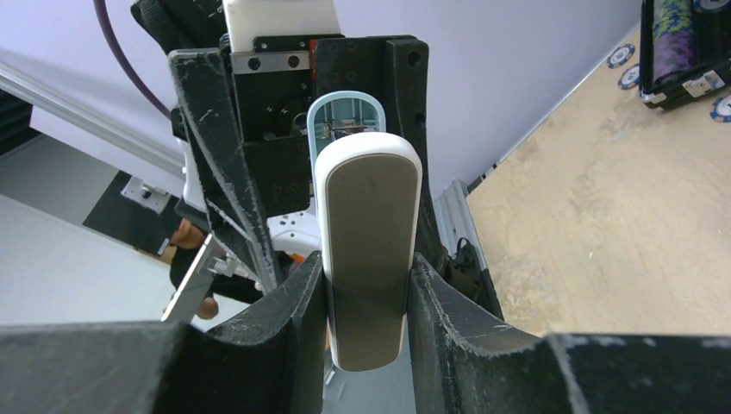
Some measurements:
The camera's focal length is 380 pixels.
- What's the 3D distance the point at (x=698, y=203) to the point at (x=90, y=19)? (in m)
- 0.886 m
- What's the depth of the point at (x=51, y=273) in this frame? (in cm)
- 242.0 cm
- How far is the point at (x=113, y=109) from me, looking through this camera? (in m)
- 0.711 m
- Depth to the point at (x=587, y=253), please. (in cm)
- 45.3 cm
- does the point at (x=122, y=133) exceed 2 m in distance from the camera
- no
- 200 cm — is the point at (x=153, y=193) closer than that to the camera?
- yes
